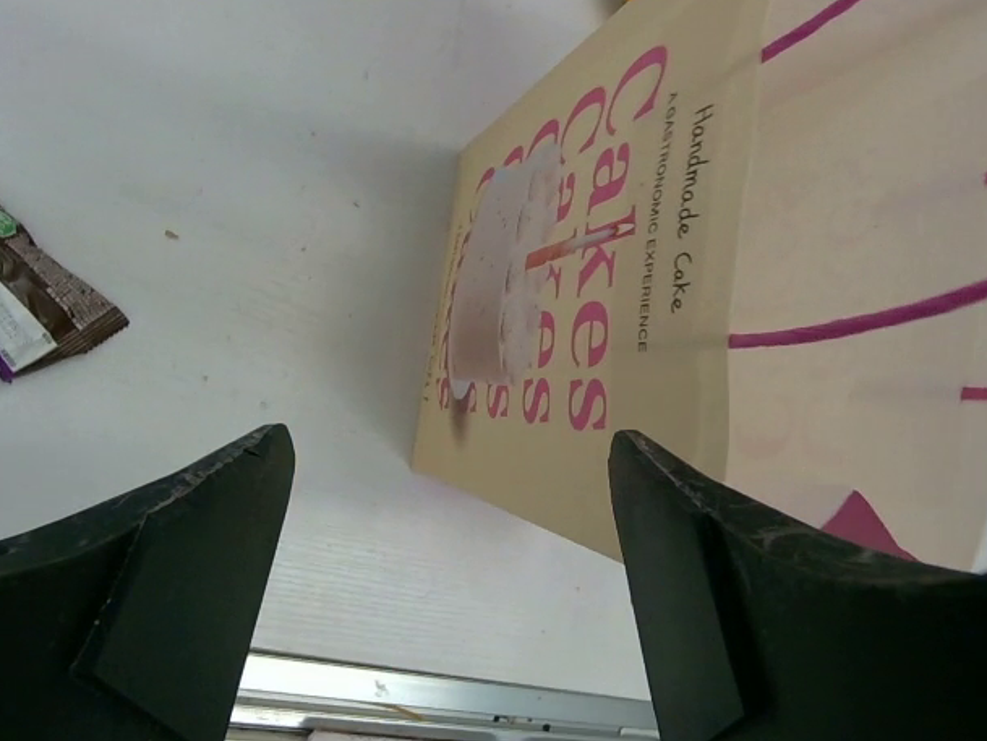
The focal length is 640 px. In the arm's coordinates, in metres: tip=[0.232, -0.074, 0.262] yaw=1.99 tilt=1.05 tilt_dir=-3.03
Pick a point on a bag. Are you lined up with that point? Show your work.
Bag: pixel (712, 219)
Going straight down, the gripper lands at: (272, 434)
Error right in the picture ≈ 0.070 m
Error up in the picture ≈ 0.059 m
Picture right, in the arm's axes = (cos(yaw), sin(yaw)) = (cos(1.99), sin(1.99)) = (-0.407, 0.913)
Picture up, in the arm's axes = (-sin(yaw), cos(yaw)) = (-0.913, -0.407)
Move = error right * picture right + error up * picture up = 0.070 * (-0.407, 0.913) + 0.059 * (-0.913, -0.407) = (-0.082, 0.040) m
Goal = tip + move = (0.232, -0.074) + (-0.082, 0.040) = (0.150, -0.034) m
Distance to move = sqrt((-0.082)^2 + 0.040^2) = 0.091 m
Lined up (within 0.02 m)? 0.091 >= 0.02, so no
